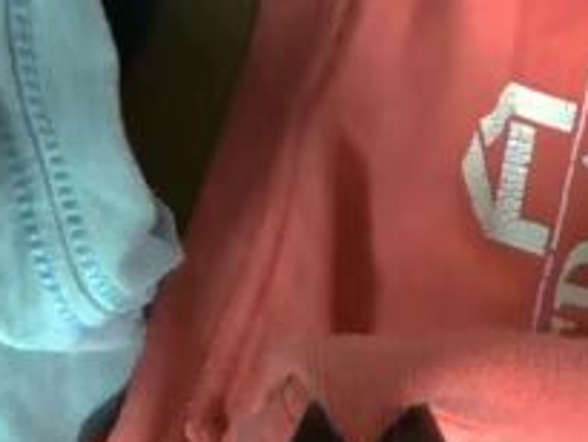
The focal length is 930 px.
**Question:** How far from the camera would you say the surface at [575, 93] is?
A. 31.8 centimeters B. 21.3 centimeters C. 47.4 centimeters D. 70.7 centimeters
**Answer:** B. 21.3 centimeters

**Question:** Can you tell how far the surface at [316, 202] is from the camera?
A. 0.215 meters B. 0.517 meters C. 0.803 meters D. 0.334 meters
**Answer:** A. 0.215 meters

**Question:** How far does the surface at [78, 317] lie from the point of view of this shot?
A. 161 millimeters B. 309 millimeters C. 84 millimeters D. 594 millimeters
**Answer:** A. 161 millimeters

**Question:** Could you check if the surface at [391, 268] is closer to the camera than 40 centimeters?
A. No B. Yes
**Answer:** B. Yes

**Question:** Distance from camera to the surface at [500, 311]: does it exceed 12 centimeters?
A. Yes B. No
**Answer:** A. Yes

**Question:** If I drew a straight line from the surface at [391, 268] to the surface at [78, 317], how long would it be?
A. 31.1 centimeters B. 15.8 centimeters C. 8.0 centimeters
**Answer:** C. 8.0 centimeters

